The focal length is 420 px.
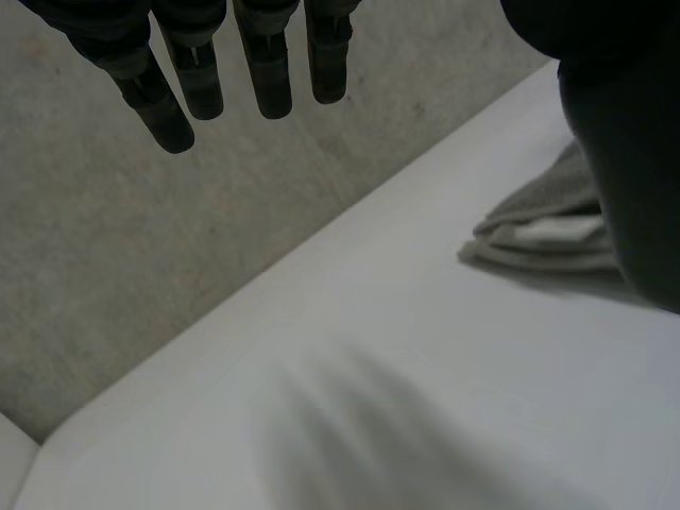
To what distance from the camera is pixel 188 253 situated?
617mm

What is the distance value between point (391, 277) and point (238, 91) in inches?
15.52

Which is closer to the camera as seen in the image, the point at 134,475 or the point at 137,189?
the point at 134,475

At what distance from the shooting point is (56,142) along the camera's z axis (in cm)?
53.3

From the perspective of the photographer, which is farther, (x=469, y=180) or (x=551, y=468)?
(x=469, y=180)

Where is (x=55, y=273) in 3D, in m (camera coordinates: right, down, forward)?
(-0.380, 0.020, 0.551)

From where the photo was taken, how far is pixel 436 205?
1.663 ft

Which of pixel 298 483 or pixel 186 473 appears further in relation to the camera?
pixel 186 473

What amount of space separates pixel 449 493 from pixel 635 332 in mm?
124

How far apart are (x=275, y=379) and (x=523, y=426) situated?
0.217 m

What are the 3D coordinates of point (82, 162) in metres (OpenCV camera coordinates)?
(-0.342, -0.128, 0.547)

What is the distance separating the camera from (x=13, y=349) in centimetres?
54.3

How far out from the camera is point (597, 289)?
24.9 centimetres

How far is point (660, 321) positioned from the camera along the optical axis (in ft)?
0.684

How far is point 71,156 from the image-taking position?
1.776ft

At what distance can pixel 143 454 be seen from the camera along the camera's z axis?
0.371m

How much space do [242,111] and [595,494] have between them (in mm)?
610
